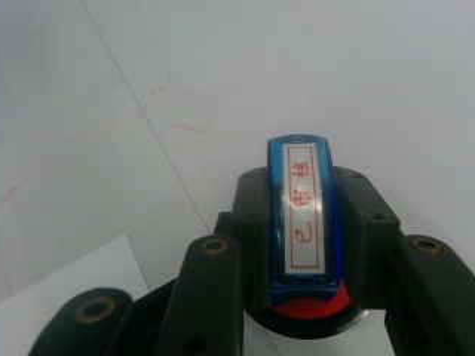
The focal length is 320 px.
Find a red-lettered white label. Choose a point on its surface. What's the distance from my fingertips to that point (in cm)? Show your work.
Where the fingertips would meet: pixel (296, 202), depth ≈ 11.2 cm
Red-lettered white label: pixel (300, 168), depth ≈ 9.3 cm
Forward = object depth - fingertip depth = 9.3 - 11.2 = -1.9 cm
Right of the fingertips ≈ 0.0 cm
Down from the fingertips ≈ -1.1 cm
Straight-line distance = √(forward² + right² + down²) = √((-1.9)² + 0.0² + (-1.1)²) = 2.2 cm
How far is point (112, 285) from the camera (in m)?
0.146
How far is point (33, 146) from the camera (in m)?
0.182
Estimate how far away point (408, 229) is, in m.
0.150
